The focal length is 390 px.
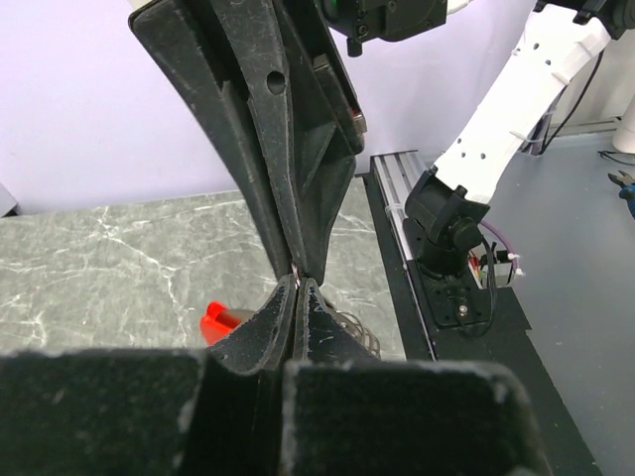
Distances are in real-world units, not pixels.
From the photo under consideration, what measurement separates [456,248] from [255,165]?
367mm

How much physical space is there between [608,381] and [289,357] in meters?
0.49

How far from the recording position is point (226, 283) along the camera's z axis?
572mm

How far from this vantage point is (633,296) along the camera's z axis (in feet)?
1.61

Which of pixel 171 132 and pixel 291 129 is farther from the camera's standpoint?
pixel 171 132

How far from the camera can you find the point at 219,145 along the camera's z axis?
0.16 meters

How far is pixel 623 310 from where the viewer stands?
1.570ft

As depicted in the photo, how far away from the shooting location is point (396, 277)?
55.8 cm

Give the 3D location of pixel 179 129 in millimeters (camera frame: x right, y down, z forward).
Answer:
(-245, -198, 690)

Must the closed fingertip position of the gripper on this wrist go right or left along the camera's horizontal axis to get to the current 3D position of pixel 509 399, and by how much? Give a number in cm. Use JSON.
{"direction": "right", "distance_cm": 2.2}

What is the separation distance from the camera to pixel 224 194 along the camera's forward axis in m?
0.72

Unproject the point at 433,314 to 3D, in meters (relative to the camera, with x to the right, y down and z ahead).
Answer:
(0.149, 0.095, 0.495)

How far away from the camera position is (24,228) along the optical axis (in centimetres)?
70.7

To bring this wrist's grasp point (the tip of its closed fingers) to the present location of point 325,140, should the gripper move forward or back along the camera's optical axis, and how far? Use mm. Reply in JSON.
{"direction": "forward", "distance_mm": 29}

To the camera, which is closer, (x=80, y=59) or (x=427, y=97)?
(x=80, y=59)

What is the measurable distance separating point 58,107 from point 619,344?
2.900 ft

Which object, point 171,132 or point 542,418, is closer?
point 542,418

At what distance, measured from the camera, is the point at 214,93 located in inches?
5.99

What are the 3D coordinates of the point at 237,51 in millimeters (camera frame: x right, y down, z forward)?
(-29, -71, 144)

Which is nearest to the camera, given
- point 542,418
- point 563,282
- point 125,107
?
point 542,418

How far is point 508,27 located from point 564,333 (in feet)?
1.57

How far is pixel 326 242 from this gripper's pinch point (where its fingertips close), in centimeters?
2.8

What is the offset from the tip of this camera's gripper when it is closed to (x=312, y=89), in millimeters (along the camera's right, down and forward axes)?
(4, -85, 24)

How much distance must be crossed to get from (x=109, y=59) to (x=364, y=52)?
0.40 metres

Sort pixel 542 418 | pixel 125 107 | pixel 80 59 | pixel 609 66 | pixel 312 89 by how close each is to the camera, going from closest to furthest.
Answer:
1. pixel 312 89
2. pixel 542 418
3. pixel 80 59
4. pixel 125 107
5. pixel 609 66

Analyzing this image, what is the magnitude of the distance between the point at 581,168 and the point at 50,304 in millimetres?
903

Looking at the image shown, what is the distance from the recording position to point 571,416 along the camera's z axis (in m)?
0.40
